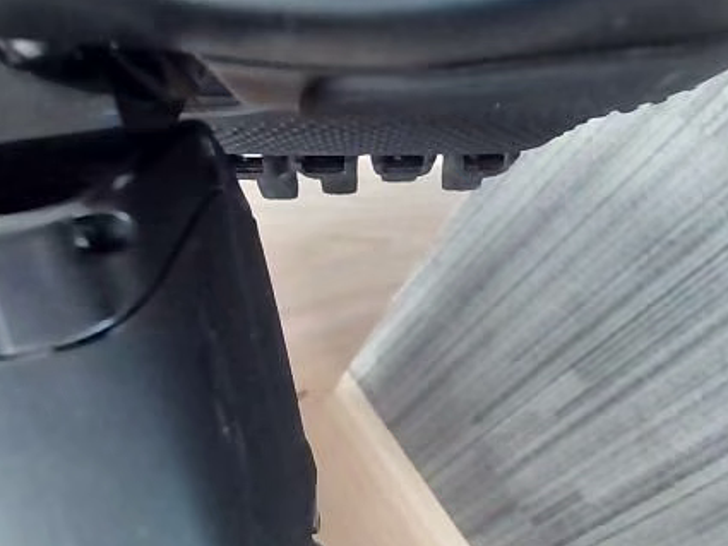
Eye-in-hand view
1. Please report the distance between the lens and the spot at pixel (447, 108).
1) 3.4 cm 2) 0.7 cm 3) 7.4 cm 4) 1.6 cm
3
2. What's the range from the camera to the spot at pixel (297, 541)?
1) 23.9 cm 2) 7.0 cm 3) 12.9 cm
2
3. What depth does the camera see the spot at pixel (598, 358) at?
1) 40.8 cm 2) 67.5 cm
2
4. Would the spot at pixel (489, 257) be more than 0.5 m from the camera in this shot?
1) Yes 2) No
1
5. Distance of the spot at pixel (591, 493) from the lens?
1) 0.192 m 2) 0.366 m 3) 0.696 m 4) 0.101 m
3
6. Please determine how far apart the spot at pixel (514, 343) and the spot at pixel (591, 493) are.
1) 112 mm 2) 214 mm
2
